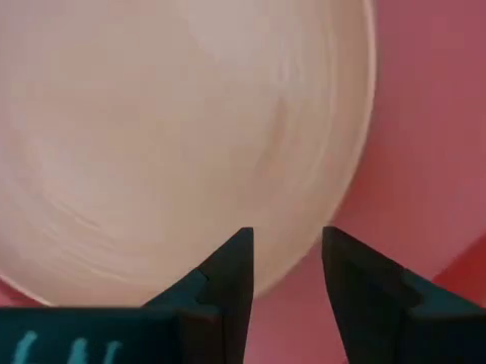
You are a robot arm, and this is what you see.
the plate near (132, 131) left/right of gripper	left
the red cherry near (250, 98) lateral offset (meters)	red cherry not visible
